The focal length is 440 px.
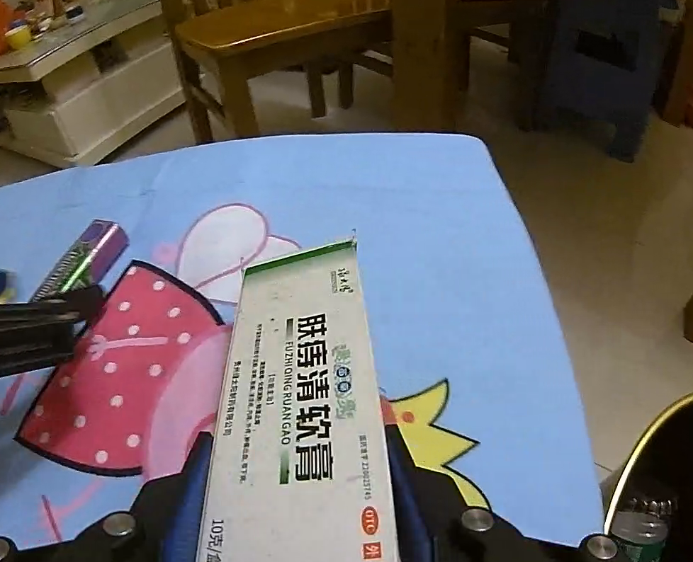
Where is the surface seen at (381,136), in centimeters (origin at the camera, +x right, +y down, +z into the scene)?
(2.8, -10.8, 31.5)

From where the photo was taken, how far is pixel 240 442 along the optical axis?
102 millimetres

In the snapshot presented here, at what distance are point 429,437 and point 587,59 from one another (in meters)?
1.24

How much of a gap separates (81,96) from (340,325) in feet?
4.33

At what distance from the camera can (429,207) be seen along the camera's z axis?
0.26m

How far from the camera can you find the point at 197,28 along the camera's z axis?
73.7cm

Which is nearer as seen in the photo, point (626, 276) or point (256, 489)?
point (256, 489)

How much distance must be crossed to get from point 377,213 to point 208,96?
76.7 centimetres

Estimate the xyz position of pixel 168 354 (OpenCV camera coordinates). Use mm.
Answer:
(-85, 34, 194)

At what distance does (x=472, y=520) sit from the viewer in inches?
2.82

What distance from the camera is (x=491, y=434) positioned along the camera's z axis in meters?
0.17

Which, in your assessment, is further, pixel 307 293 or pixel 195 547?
pixel 307 293

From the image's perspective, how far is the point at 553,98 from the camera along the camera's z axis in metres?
1.10

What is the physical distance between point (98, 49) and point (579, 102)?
4.796 ft

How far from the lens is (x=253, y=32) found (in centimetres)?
64.1

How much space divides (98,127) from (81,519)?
131.7 cm

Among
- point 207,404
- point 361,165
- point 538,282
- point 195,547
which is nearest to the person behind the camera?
point 195,547

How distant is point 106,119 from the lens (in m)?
1.14

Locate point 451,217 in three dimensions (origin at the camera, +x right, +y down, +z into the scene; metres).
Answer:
(0.063, -0.039, 0.257)

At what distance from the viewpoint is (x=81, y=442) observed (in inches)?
6.43

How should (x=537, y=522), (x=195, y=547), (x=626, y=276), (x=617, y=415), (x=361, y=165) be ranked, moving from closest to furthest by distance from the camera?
(x=195, y=547)
(x=537, y=522)
(x=361, y=165)
(x=617, y=415)
(x=626, y=276)

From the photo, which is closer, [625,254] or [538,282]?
[538,282]

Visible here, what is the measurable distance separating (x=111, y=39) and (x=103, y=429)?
1.39 metres
